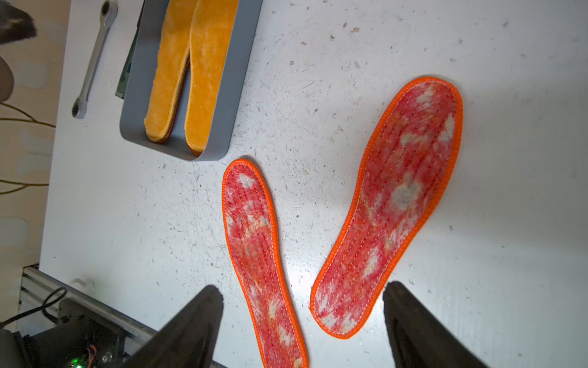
1. in gripper-cam coordinates, is the red-white mottled insole @ (413, 146) an up move or a down move?
Needs to go up.
2. How far is the red-white mottled insole @ (413, 146) beyond where the jaws currently end, along the gripper axis, in metres?
Estimated 0.117 metres.
3. Relative to where the hand is now, is the red-white mottled insole @ (413, 146) left or right?
The answer is right.
